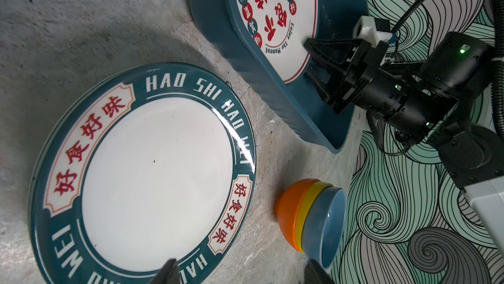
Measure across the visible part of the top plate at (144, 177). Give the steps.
Actual size ≈ 19.7 cm
Edges: (29, 227), (254, 148)
Size in pixels = sqrt((254 - 29)^2 + (227 - 148)^2) = 238 px
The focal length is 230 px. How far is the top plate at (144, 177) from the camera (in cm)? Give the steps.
Depth = focal length * actual size / size in pixels = 230 * 19.7 / 238 = 19.0 cm
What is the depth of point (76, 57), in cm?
15.8
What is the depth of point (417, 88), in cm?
30.6
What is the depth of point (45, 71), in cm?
14.7
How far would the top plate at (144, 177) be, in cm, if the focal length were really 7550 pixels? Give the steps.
Depth = focal length * actual size / size in pixels = 7550 * 19.7 / 238 = 624.9 cm
